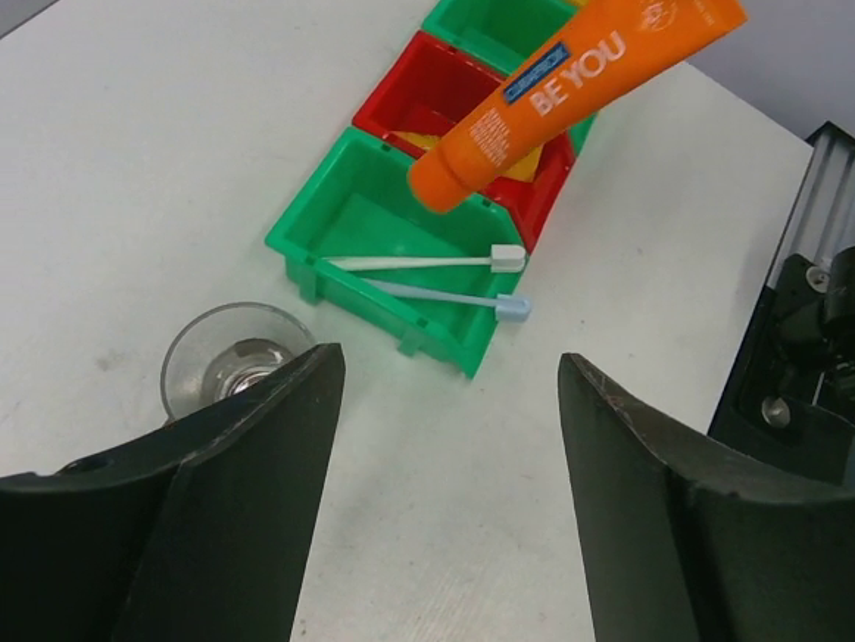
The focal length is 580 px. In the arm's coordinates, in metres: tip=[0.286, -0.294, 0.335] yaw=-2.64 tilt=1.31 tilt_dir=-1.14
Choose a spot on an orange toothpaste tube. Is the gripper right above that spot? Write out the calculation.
Orange toothpaste tube: at (642, 24)
Going straight down, the gripper lands at: (360, 484)
Error right in the picture ≈ 0.069 m
Error up in the picture ≈ 0.133 m
Picture right, in the arm's axes = (cos(yaw), sin(yaw)) = (cos(-2.64), sin(-2.64)) = (-0.877, -0.481)
Picture up, in the arm's axes = (-sin(yaw), cos(yaw)) = (0.481, -0.877)
Move = error right × picture right + error up × picture up = 0.069 × (-0.877, -0.481) + 0.133 × (0.481, -0.877) = (0.003, -0.150) m
New position = tip + move = (0.286, -0.294) + (0.003, -0.150) = (0.289, -0.444) m
Distance to move = √(0.003² + (-0.150)²) = 0.150 m
Lined up (within 0.02 m)? 0.150 ≥ 0.02, so no
